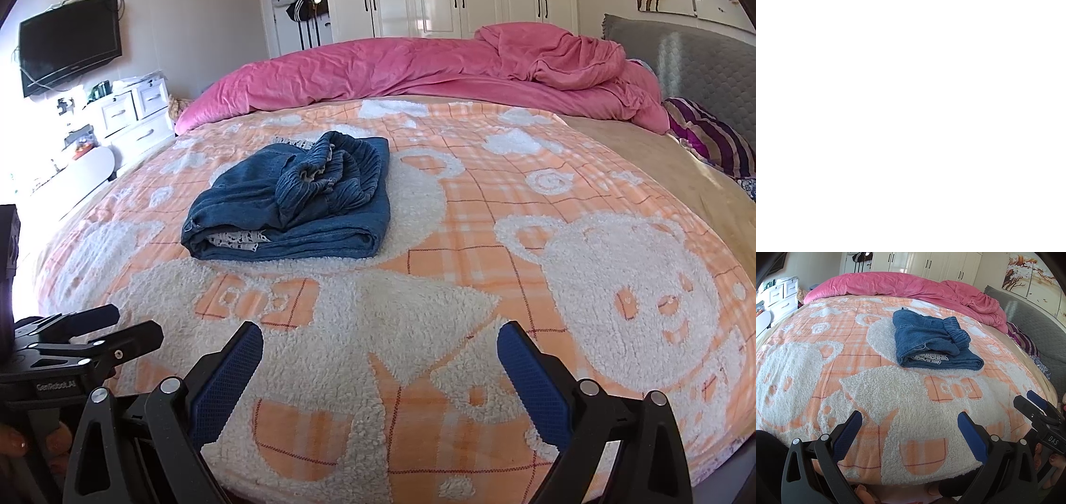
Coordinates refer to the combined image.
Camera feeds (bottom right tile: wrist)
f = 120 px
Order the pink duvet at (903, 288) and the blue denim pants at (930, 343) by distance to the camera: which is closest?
blue denim pants

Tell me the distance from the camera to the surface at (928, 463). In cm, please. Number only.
11.1

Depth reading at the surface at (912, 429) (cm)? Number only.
12.6

